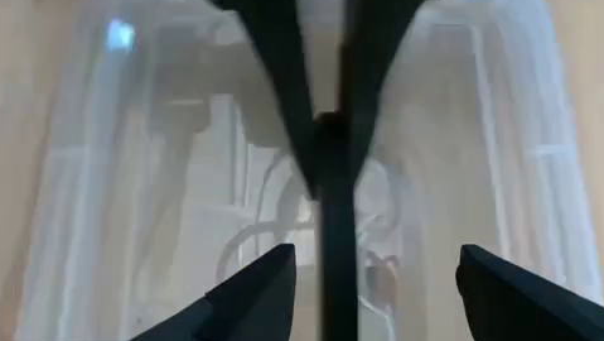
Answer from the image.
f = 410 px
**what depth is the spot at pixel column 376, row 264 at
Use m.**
Depth: 0.151 meters.

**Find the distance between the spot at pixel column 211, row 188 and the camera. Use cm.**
16.2 centimeters.

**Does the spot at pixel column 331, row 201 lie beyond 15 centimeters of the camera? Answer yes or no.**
no

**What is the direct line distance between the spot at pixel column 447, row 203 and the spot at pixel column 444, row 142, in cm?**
Best guess: 2.6 centimeters.

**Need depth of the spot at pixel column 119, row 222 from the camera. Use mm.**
About 160 millimeters.

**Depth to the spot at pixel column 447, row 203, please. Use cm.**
Estimated at 15.7 centimeters.

